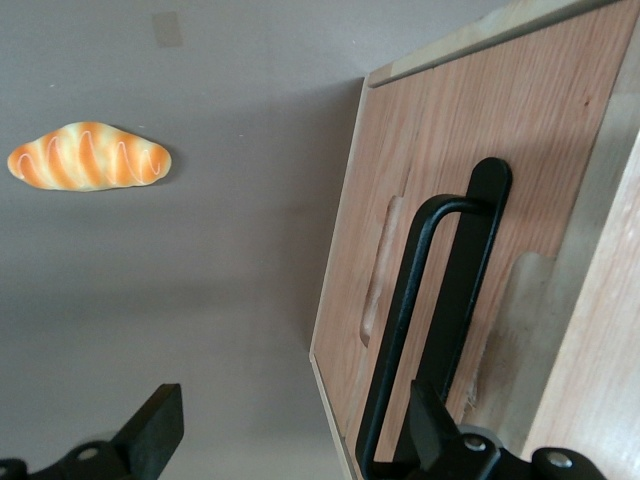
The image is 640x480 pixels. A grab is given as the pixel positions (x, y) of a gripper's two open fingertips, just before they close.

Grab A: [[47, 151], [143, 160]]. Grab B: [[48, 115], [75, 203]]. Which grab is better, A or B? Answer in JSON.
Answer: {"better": "B", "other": "too_narrow"}

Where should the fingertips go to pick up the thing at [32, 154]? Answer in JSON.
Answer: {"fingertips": [[85, 110], [107, 198]]}

